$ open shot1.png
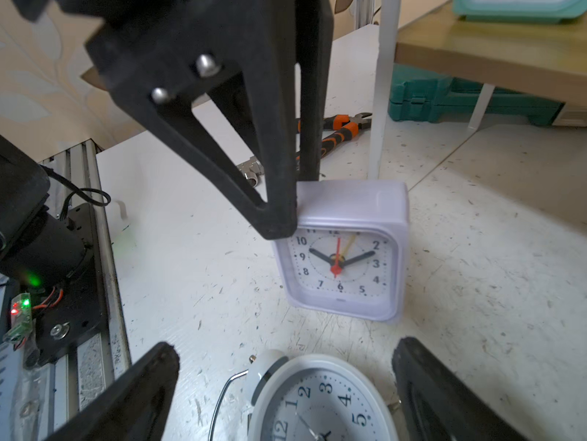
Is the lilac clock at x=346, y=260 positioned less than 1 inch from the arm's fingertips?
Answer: no
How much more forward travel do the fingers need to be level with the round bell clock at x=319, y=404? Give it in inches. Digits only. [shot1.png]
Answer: 0.8
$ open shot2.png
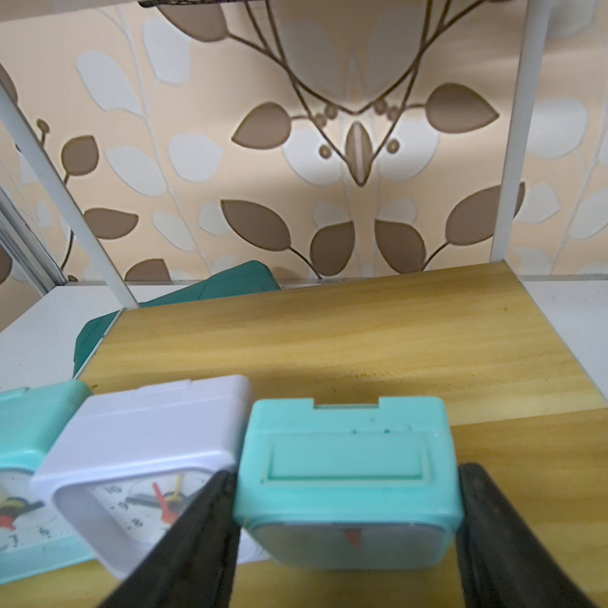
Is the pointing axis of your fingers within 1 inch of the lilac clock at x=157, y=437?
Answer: no
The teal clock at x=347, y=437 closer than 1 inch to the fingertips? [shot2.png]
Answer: yes
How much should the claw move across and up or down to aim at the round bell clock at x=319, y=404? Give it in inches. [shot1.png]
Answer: right 0.8, down 2.7
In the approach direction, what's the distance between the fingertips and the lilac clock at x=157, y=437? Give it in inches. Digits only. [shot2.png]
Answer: 0.4
